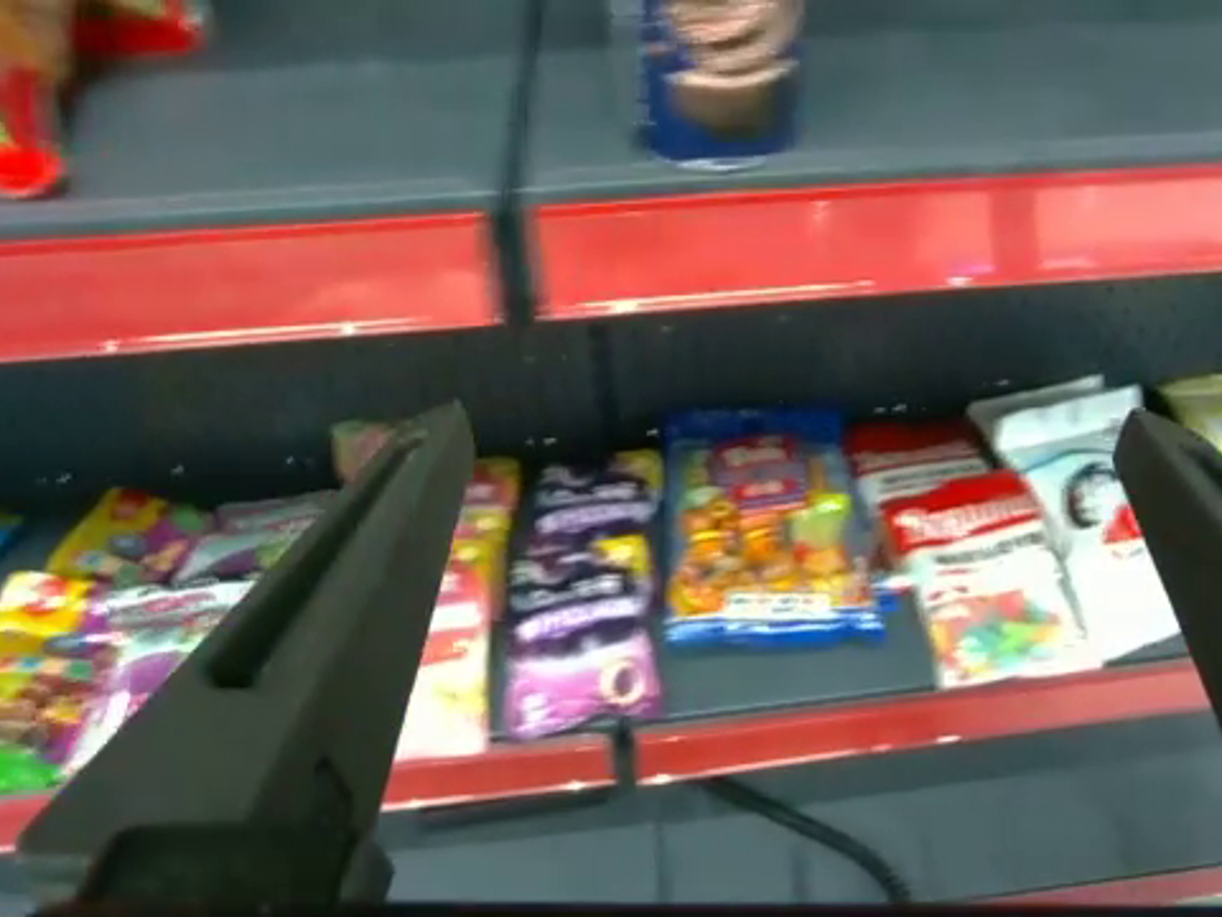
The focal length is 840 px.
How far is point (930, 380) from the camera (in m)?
0.797
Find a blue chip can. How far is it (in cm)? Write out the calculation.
Location: (706, 52)
Edge pixels: (635, 85), (798, 85)
Size in the image = 798 - 635 = 163 px
Physical size: about 5.8 cm
Distance = focal length * physical size / size in the image = 840 * 5.8 / 163 = 29.9 cm
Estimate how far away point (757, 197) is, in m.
0.300
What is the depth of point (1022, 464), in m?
0.707
